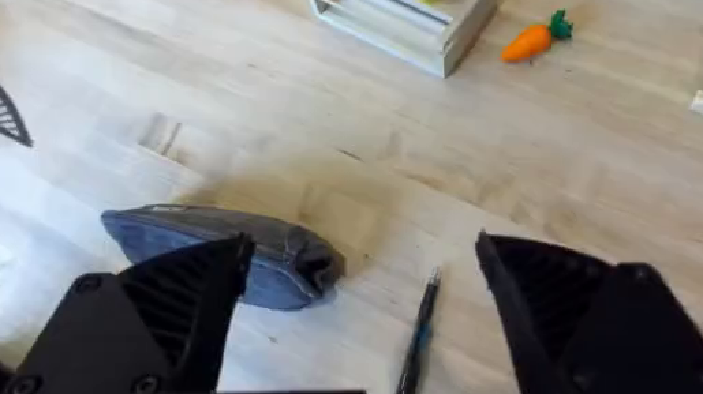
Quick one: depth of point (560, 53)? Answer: 56.4 centimeters
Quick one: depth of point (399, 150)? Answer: 55.4 centimeters
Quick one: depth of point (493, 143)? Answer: 53.9 centimeters
